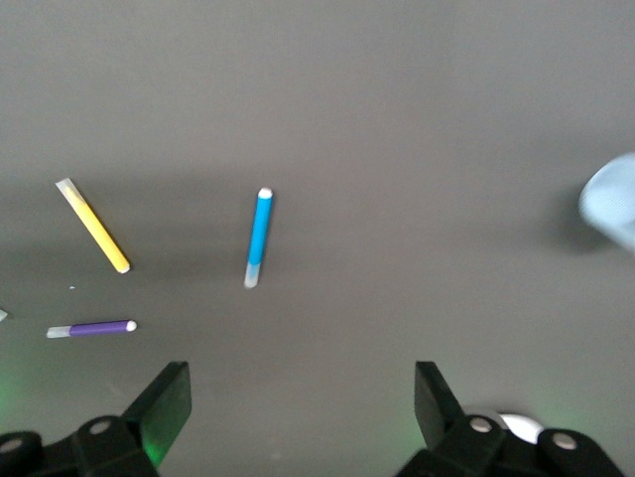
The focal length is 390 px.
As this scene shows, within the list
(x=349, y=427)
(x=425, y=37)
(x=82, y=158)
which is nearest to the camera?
(x=425, y=37)

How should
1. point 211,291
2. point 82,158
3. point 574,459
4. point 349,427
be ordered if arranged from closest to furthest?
point 574,459 < point 82,158 < point 211,291 < point 349,427

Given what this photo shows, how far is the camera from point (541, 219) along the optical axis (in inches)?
17.12

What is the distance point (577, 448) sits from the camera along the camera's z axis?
0.297 ft

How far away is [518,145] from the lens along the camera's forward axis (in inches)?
15.71

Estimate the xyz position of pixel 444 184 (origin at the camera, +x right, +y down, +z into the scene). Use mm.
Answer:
(137, -61, 422)

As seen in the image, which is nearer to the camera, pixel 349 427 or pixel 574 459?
pixel 574 459

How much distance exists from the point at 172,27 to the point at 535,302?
519mm

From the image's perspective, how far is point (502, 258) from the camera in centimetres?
46.1

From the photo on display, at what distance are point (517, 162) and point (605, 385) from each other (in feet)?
1.254

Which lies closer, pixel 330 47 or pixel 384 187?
pixel 330 47

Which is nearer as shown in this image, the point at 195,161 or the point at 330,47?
the point at 330,47

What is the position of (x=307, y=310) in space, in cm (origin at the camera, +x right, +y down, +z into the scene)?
(-1.7, 9.4, 51.4)

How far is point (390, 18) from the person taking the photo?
0.353m

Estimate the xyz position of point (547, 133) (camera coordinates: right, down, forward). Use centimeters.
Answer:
(23.4, -10.9, 39.2)

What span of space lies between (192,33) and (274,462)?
667 mm

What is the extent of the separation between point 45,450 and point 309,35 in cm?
36.7

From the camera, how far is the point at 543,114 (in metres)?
0.384

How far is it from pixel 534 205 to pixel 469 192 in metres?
0.075

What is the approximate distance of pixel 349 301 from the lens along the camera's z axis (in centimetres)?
50.4

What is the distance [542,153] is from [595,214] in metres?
0.094

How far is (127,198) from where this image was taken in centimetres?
45.2

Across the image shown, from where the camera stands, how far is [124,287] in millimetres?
512
